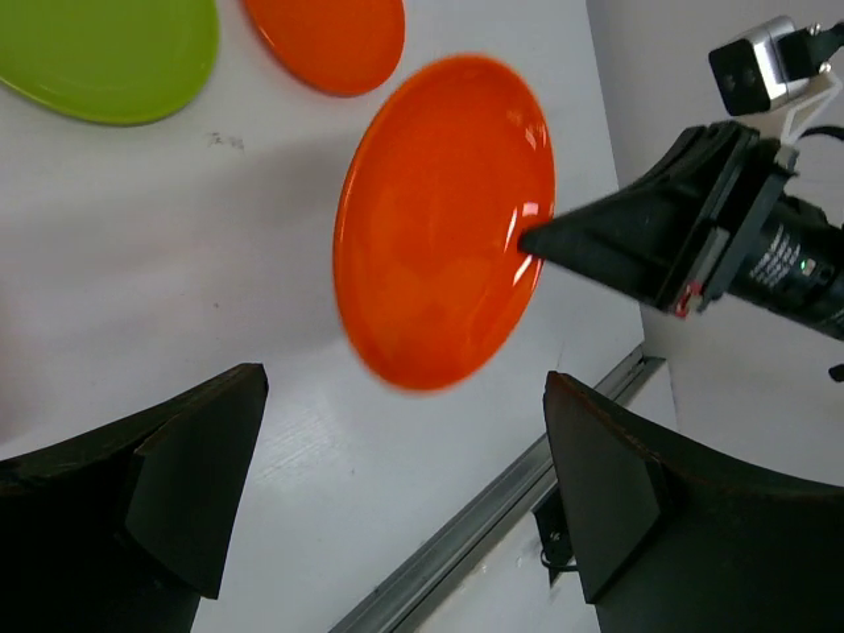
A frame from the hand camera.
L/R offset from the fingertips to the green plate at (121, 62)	17.7 cm to the left
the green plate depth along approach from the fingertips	23.4 cm
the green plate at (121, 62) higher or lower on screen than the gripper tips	higher
